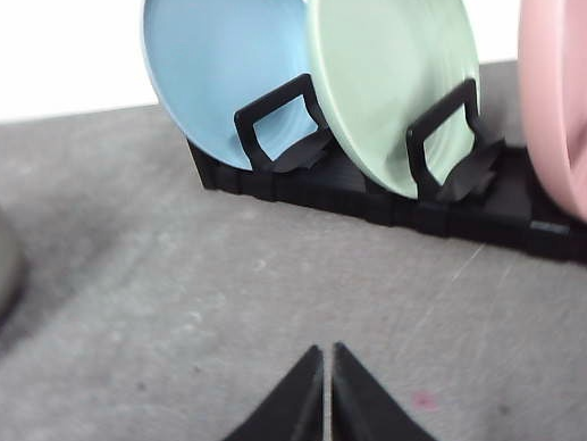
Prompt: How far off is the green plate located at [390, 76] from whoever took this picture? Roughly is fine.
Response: 39 centimeters

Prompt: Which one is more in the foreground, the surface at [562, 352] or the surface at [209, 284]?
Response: the surface at [562, 352]

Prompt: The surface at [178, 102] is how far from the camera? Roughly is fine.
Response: 43 centimeters

